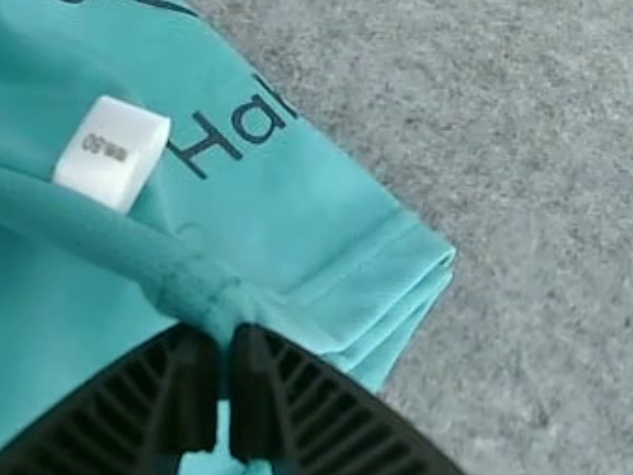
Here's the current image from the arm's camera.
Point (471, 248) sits 10.2 inches from the camera.
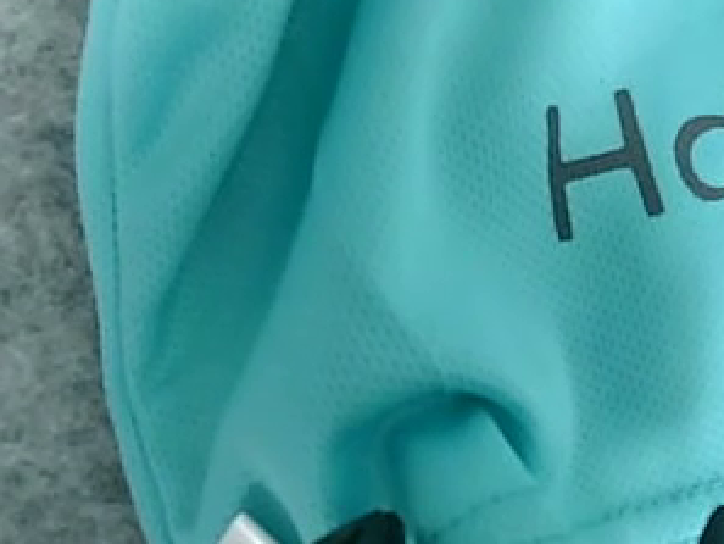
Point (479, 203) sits 5.6 inches from the camera.
